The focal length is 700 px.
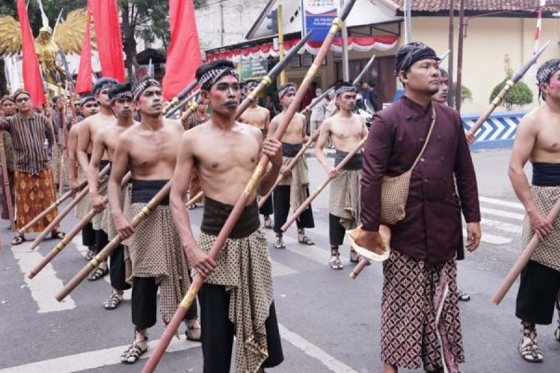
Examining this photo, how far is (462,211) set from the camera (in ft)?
14.2

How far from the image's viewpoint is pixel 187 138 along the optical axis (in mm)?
4076

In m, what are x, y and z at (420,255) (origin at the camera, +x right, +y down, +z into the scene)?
(0.85, 0.42, 4.18)

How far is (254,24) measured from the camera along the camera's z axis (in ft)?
105

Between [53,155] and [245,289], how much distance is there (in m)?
10.7

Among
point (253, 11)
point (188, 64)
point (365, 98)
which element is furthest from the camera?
point (253, 11)

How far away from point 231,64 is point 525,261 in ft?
7.47

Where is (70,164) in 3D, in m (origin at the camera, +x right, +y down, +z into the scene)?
(-2.34, -0.24, 7.89)

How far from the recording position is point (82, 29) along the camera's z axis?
2086cm

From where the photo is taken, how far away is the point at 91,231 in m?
8.23

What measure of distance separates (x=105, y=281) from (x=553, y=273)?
467cm

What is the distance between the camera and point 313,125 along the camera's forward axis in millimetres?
19753

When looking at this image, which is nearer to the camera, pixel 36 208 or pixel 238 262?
pixel 238 262

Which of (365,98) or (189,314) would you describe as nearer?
(189,314)

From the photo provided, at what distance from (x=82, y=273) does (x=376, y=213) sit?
2.33 meters

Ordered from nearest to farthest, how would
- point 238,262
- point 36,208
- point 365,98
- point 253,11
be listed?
point 238,262 → point 36,208 → point 365,98 → point 253,11

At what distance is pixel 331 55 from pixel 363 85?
3.63m

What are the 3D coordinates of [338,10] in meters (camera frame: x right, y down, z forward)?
(1.54, -4.65, 18.20)

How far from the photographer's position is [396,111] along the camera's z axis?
13.8 feet

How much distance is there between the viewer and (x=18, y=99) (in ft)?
31.9

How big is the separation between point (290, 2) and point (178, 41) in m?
24.5

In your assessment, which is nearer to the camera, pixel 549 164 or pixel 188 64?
pixel 549 164

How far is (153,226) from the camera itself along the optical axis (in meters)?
5.24
